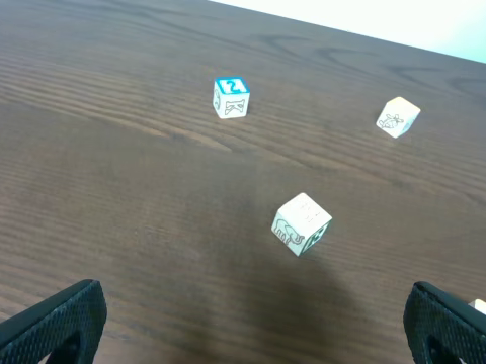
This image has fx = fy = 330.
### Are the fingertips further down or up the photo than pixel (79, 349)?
The fingertips are further up in the photo.

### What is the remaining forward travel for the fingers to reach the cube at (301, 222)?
It's 127 mm.

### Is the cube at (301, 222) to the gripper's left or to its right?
Confirmed: right.

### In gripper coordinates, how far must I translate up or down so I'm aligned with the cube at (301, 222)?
Move 57 mm down.

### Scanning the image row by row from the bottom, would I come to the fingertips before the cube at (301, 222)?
Yes.

